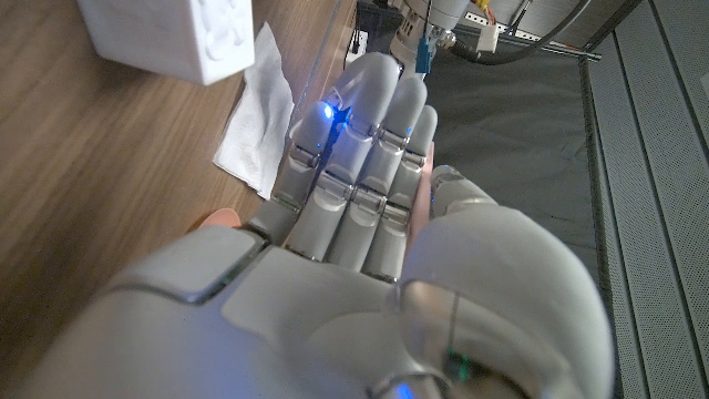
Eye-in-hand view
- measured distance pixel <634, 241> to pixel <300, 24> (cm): 173
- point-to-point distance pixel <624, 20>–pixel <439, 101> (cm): 160
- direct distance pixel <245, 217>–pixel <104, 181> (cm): 19
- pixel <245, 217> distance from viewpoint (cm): 33
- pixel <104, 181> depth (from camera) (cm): 14
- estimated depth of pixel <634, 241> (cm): 122
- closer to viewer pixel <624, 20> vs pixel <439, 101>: pixel <439, 101>
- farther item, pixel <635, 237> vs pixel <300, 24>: pixel <635, 237>
